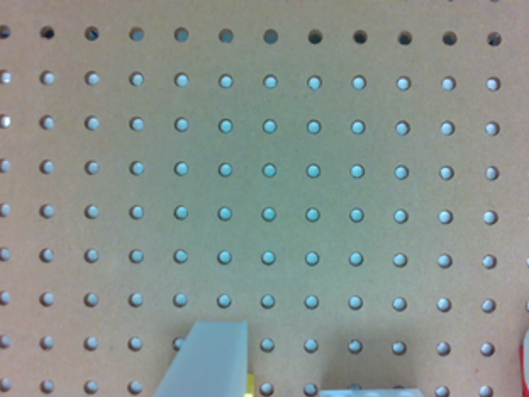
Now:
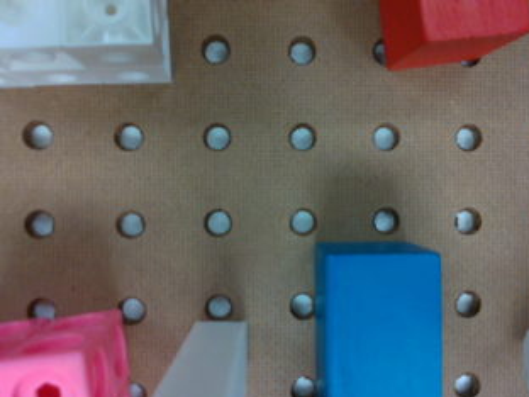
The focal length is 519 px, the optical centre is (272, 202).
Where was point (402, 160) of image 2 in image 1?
out of view
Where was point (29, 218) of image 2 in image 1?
out of view
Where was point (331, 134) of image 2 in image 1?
out of view
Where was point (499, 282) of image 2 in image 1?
out of view
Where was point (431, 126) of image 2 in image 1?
out of view
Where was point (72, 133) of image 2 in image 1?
out of view
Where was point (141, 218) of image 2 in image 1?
out of view
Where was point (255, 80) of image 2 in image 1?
out of view
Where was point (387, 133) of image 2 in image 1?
out of view
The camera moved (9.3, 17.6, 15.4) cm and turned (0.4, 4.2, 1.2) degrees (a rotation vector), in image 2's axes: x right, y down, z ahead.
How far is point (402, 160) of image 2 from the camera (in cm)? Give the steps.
Same point in image 1: out of view, so can't triangulate
Estimated depth ≈ 15.4 cm
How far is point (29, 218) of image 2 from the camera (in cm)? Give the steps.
Same point in image 1: out of view, so can't triangulate
Estimated depth ≈ 14.7 cm
